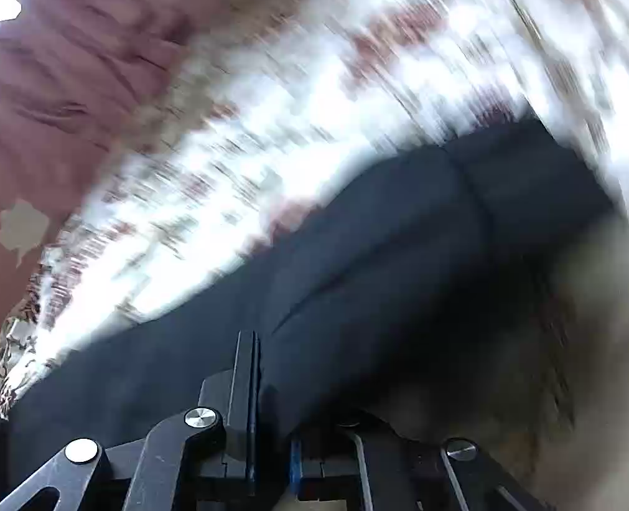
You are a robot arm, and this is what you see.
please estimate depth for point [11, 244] 0.967 m from the camera.
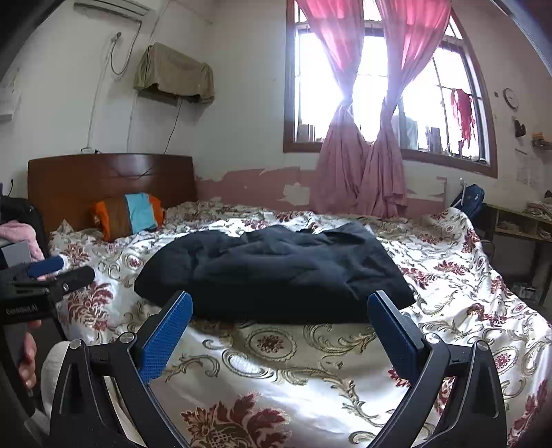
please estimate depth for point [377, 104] 1.226 m from the camera.
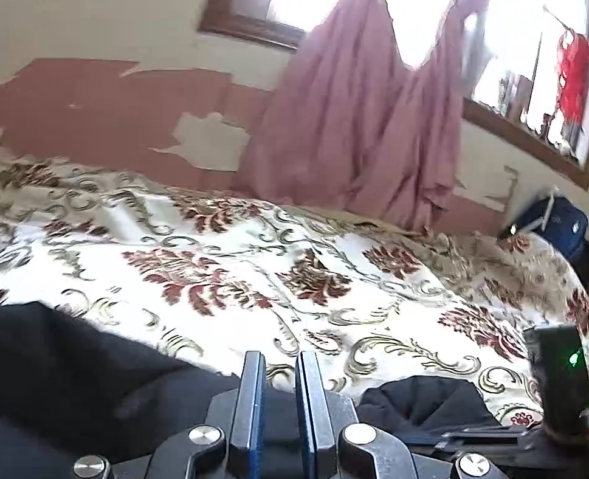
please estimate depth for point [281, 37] 0.997 m from the camera.
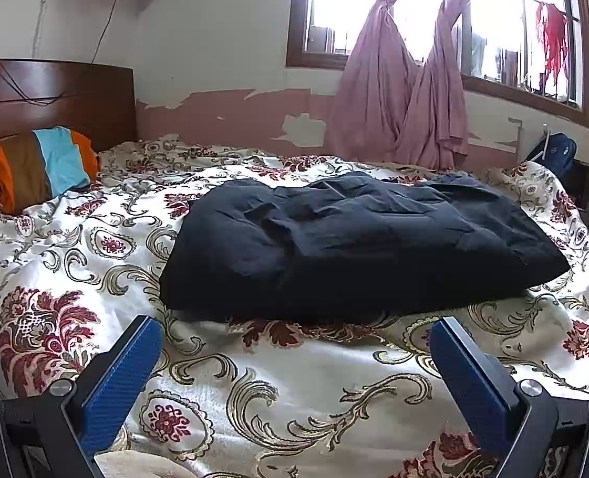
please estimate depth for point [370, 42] 1.291 m from the camera.
